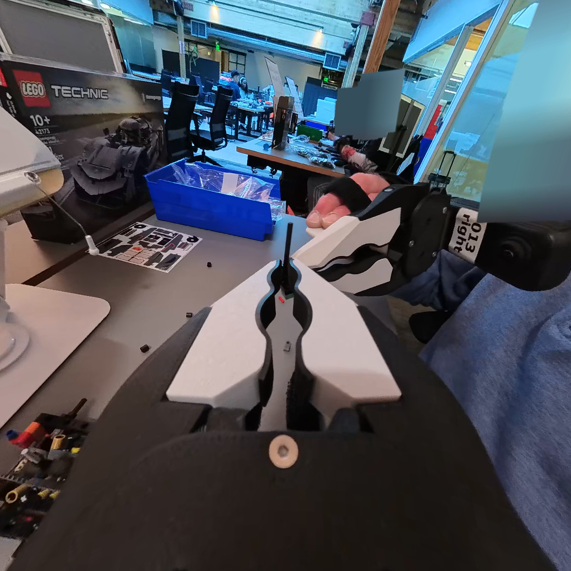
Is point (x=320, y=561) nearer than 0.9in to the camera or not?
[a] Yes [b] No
b
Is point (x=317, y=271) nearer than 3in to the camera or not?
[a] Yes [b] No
b
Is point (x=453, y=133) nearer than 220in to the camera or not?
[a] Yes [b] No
a
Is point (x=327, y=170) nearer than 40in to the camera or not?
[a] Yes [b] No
b
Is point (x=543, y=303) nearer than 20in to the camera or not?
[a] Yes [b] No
a
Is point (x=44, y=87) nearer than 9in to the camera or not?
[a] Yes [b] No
b
